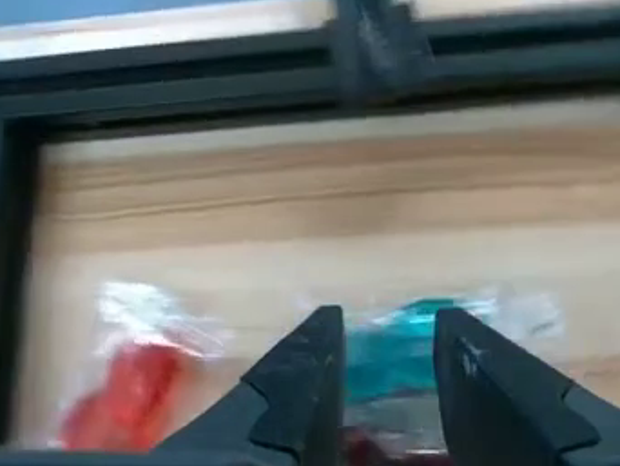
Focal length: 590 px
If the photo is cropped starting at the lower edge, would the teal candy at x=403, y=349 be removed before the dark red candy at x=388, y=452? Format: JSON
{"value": "no"}
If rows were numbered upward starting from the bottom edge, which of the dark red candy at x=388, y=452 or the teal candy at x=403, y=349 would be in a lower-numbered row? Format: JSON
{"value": "the dark red candy"}
